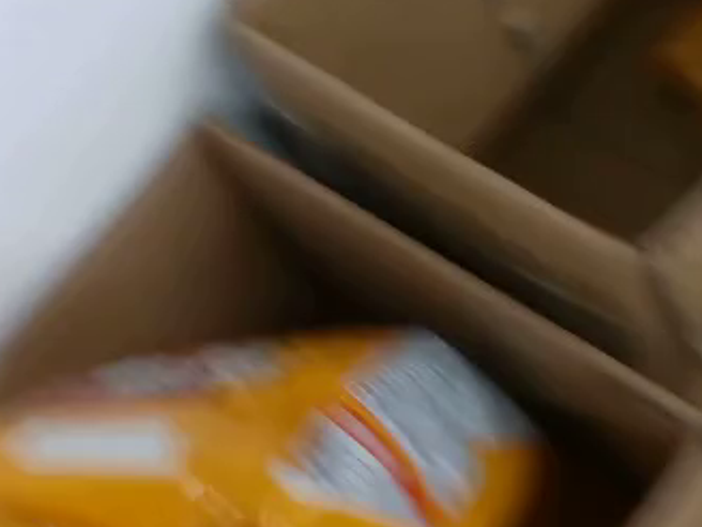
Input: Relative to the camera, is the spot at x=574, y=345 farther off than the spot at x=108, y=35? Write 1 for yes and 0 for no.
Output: 0
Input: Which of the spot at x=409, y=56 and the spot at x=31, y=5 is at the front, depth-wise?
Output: The spot at x=31, y=5
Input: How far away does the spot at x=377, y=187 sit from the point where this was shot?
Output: 44.0 centimeters
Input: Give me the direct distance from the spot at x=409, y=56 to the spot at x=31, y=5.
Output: 16.6 centimeters
